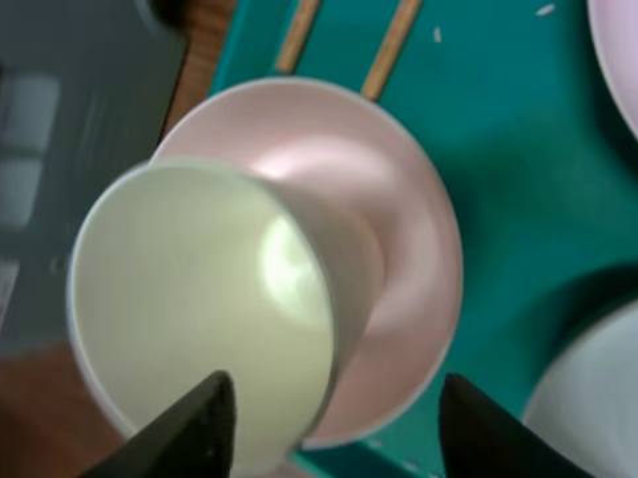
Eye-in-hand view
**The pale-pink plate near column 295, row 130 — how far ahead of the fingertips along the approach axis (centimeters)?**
about 7.8 centimeters

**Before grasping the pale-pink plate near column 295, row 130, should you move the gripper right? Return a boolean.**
false

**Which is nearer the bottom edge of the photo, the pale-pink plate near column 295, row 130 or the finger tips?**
the finger tips

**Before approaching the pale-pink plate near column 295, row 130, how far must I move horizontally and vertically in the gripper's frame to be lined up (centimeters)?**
left: 1.4 centimeters, up: 4.3 centimeters

